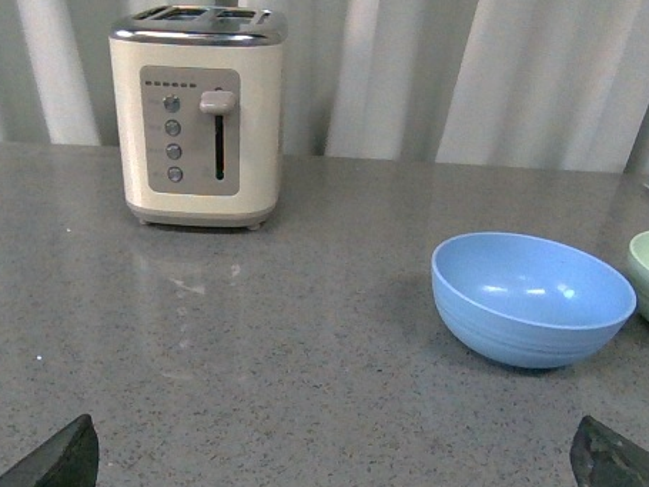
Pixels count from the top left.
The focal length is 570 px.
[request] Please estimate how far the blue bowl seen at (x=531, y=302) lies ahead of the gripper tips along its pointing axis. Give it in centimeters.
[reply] 30.6 cm
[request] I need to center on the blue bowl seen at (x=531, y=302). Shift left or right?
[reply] right
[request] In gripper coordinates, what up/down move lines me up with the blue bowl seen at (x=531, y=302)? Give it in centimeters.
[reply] 13.9 cm down
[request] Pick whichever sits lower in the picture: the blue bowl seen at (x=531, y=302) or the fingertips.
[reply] the fingertips
